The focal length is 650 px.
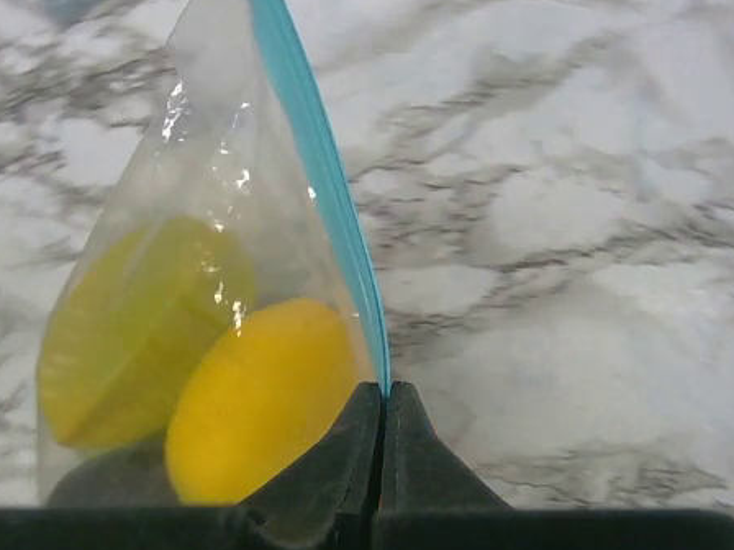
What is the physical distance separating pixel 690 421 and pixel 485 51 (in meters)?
0.214

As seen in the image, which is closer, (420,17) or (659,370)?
(659,370)

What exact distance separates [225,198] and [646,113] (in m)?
0.227

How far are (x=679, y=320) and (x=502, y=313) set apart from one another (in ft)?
0.279

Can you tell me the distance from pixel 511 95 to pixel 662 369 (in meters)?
0.158

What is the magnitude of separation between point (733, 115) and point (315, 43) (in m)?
0.222

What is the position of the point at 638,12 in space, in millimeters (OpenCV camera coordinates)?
(137, -133, 321)

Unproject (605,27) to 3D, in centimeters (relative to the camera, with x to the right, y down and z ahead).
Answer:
(12.1, -12.6, 32.5)

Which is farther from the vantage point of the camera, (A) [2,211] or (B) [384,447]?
(A) [2,211]

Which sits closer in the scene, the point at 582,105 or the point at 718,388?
the point at 718,388

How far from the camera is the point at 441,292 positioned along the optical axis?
33.2 centimetres

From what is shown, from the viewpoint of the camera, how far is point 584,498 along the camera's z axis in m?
0.300

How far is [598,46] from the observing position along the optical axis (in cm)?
32.5

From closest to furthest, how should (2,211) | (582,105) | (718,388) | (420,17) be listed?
1. (718,388)
2. (582,105)
3. (420,17)
4. (2,211)

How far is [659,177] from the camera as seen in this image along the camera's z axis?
0.309 metres

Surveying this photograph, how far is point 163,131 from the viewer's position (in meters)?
0.387

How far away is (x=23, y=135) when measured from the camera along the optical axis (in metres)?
0.414

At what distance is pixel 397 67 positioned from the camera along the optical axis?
35.3 cm

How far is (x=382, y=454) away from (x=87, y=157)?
35.5 cm

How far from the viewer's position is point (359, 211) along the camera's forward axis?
34.9 centimetres

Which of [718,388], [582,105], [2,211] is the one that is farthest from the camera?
[2,211]

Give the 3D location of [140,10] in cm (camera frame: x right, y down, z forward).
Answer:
(-13.4, -15.7, 40.2)

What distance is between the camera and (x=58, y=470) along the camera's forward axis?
375mm
